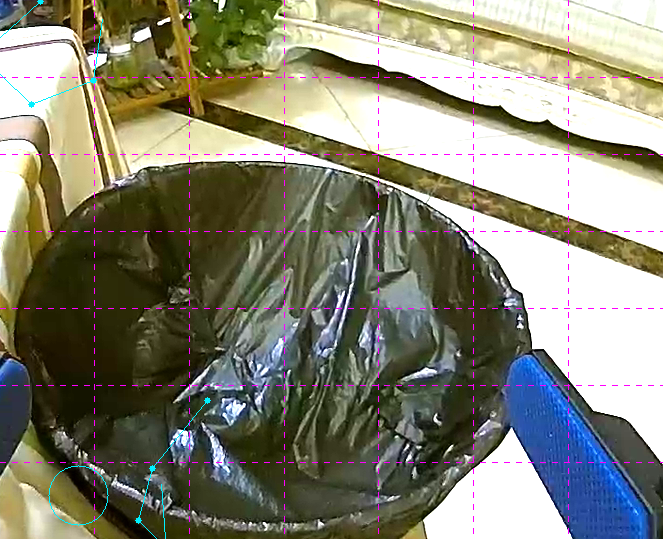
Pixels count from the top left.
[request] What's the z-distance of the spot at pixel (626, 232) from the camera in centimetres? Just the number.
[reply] 127
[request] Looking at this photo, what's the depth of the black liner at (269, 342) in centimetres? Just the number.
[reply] 39
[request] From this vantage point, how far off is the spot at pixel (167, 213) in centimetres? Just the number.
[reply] 39
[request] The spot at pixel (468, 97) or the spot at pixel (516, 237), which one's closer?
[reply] spot at pixel (516, 237)
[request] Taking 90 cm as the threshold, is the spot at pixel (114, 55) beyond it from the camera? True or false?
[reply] true
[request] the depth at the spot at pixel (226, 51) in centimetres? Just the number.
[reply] 141
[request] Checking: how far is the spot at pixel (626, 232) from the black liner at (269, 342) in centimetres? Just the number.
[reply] 116
